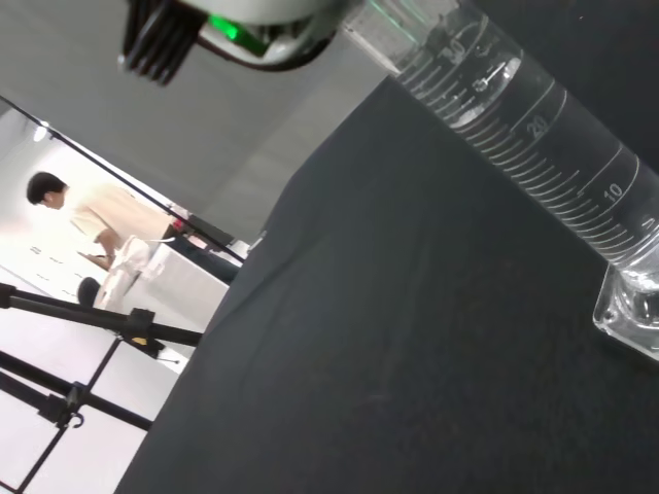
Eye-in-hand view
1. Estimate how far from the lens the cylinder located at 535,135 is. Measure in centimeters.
16.0
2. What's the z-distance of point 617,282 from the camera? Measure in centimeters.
20.5
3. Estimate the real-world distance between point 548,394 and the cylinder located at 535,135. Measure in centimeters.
9.4
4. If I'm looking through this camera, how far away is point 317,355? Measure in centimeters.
41.3
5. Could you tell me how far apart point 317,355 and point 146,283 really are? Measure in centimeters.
237.5
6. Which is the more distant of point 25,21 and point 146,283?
point 146,283
